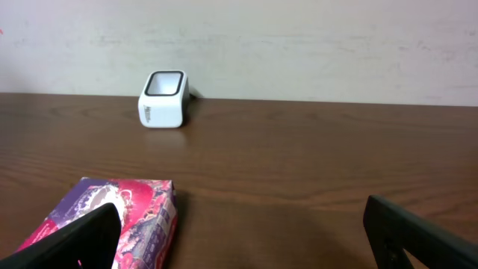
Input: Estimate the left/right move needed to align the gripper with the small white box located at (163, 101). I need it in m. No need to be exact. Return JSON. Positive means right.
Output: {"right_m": -0.14}
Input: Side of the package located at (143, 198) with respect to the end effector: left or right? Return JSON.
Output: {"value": "left"}
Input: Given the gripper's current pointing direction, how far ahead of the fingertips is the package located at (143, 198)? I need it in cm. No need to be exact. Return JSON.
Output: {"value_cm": 13}
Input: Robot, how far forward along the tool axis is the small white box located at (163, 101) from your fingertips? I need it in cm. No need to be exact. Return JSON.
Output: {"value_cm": 38}
